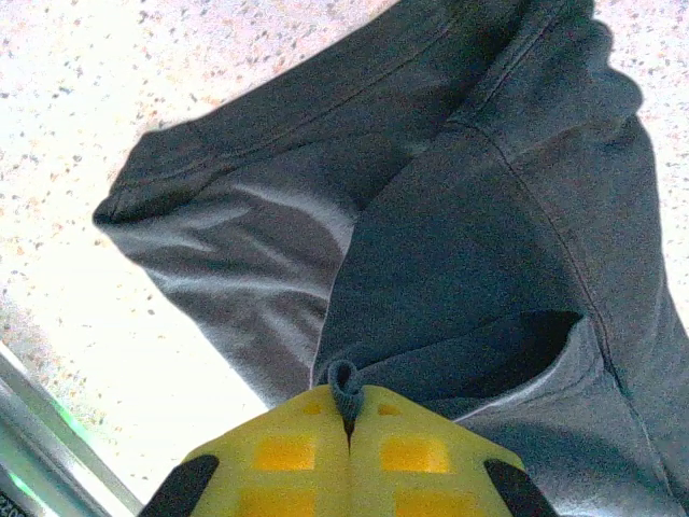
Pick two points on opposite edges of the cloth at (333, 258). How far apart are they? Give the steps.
Actual size ≈ 26.6 cm
Endpoints: (130, 258), (662, 258)
Size in pixels = 662 - 130 = 532 px
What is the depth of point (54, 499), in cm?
20.2
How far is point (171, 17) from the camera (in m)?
0.177
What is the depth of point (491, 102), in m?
0.194
